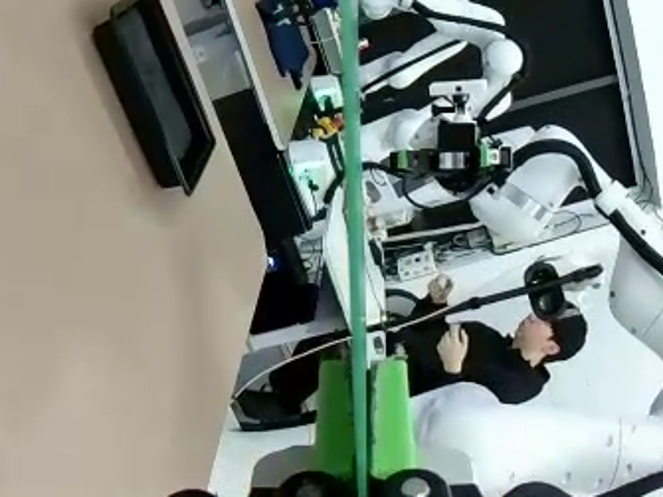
closer to camera: the point at x=317, y=133 or the point at x=115, y=228?
[A] the point at x=317, y=133
[B] the point at x=115, y=228
[B] the point at x=115, y=228

Of the point at x=92, y=327 and the point at x=652, y=52, which has the smaller depth?
[A] the point at x=92, y=327
[B] the point at x=652, y=52
[A] the point at x=92, y=327

How far away does the point at x=319, y=129 sit from the point where this was shot?
[A] 1.04 m
[B] 2.27 m
[C] 1.54 m
[D] 3.35 m
[B] 2.27 m

please estimate depth for the point at x=576, y=26
[A] 3.05 m
[B] 4.47 m
[B] 4.47 m

Is the point at x=646, y=143 in excess of 10 m from the lens?
[A] Yes
[B] No
[B] No

